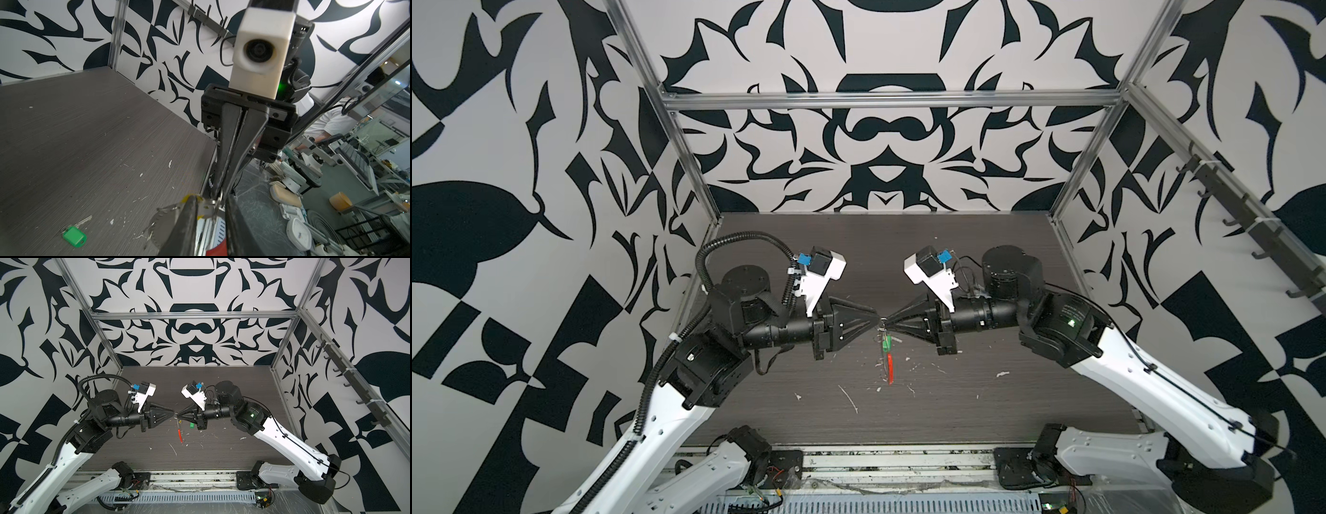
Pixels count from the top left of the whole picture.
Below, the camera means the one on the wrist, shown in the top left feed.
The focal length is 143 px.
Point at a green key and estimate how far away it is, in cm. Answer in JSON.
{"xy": [74, 236], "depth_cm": 31.1}
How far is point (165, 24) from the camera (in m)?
0.68
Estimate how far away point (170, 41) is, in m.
0.71
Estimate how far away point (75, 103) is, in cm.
52.9
